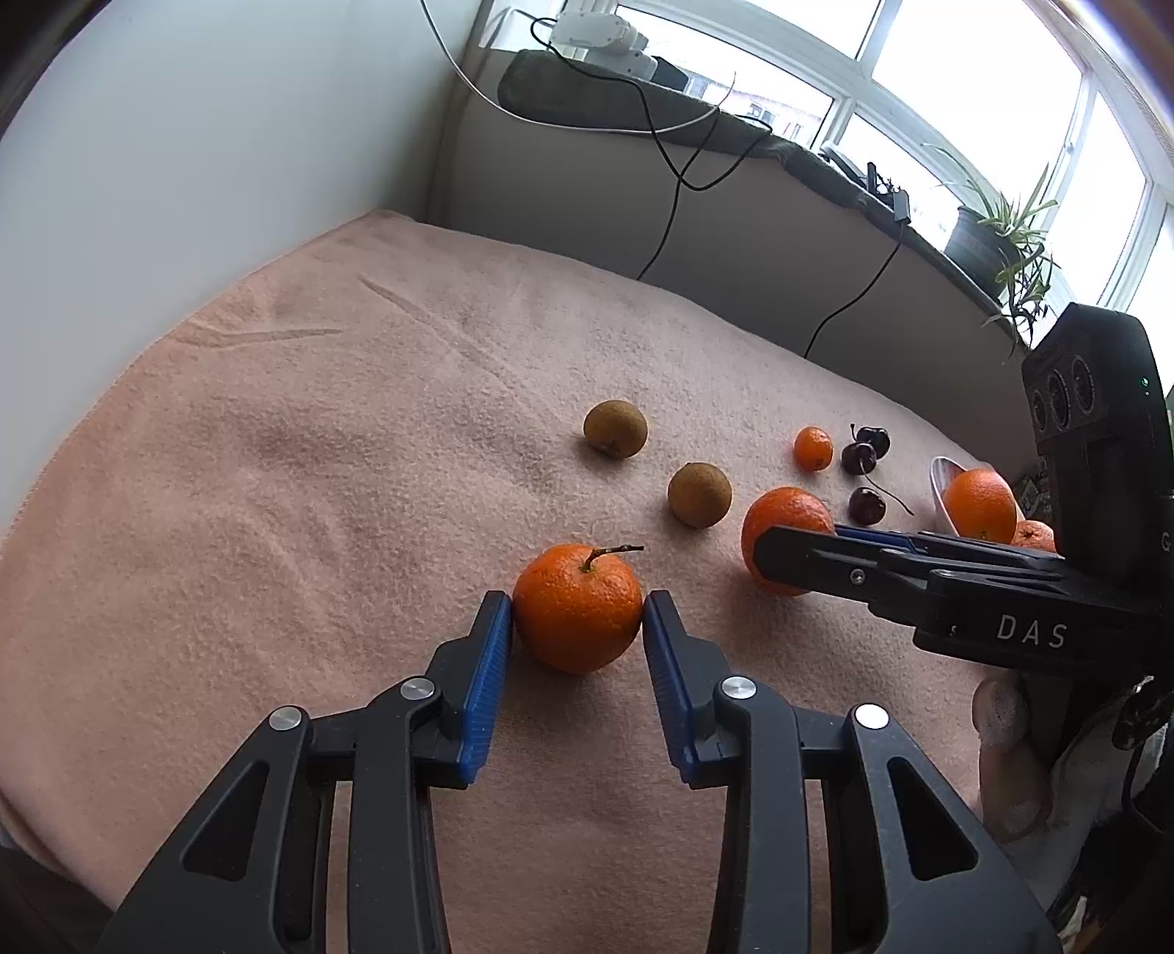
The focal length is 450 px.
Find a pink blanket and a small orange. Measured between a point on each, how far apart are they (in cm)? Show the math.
Pink blanket: pixel (295, 498), depth ~ 13.4 cm
Small orange: pixel (577, 601), depth ~ 11.2 cm
Difference in the image plane ~ 10.0 cm
Depth difference = 13.4 - 11.2 = 2.2 cm
Straight-line distance = sqrt(difference in the image plane**2 + depth difference**2) = sqrt(10.0**2 + 2.2**2) = 10.2 cm
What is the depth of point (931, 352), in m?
0.48
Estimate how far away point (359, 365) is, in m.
0.19
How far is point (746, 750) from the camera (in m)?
0.06
